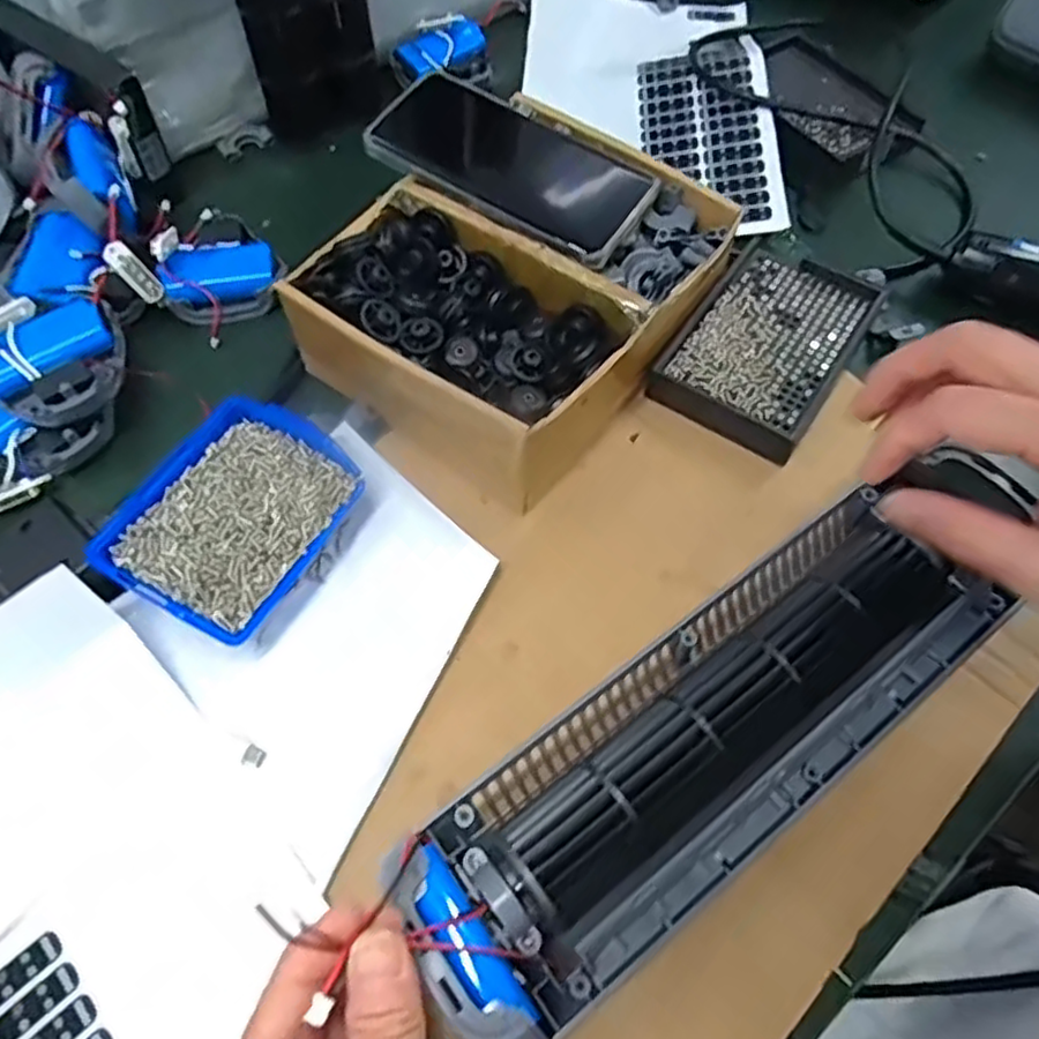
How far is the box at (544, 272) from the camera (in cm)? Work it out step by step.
Edges: (616, 138), (401, 435)
Real span ≈ 20.7 cm
Span in pixels = √((616 - 401)² + (435 - 138)²) = 367 px
Focal length ≈ 760 px
Distance = focal length × real span / span in pixels = 760 × 20.7 / 367 = 42.9 cm
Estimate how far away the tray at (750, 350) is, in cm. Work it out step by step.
Edges: (812, 260), (709, 429)
Real span ≈ 11.9 cm
Span in pixels = √((812 - 709)² + (429 - 260)²) = 198 px
Distance = focal length × real span / span in pixels = 760 × 11.9 / 198 = 45.7 cm
